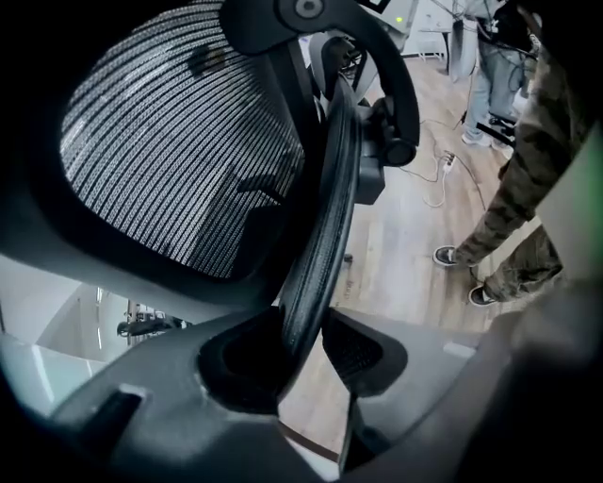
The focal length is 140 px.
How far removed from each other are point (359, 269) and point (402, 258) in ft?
0.88

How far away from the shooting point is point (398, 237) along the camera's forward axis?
771 mm

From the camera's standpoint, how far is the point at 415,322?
0.58 m

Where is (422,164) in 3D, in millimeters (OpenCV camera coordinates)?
(882, -554, 779)

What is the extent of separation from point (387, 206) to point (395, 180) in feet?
0.72

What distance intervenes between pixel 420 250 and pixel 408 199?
347mm

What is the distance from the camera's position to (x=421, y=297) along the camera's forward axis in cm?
60.4

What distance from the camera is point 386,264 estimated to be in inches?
30.03

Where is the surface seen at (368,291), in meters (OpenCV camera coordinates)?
(0.398, 0.306, 0.770)

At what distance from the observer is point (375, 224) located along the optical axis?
87.0 cm

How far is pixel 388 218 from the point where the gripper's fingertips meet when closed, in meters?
0.93

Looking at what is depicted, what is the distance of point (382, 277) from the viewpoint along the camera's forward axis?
75.3 centimetres

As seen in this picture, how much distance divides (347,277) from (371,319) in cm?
86.1

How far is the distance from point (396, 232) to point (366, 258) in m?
0.25

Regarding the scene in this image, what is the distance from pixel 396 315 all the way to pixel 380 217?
60.9cm

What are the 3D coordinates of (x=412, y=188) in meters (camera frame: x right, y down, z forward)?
(0.751, -0.355, 0.792)

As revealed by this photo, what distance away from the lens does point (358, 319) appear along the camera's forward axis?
71 millimetres

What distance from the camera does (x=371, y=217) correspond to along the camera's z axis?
897 mm

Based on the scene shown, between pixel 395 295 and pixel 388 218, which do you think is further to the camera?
pixel 388 218

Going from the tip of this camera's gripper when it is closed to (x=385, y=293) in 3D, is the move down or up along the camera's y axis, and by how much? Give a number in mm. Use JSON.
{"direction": "down", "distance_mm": 253}

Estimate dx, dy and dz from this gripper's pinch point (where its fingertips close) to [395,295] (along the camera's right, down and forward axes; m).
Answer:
(0.517, 0.258, 0.575)

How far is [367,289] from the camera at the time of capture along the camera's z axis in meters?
0.78
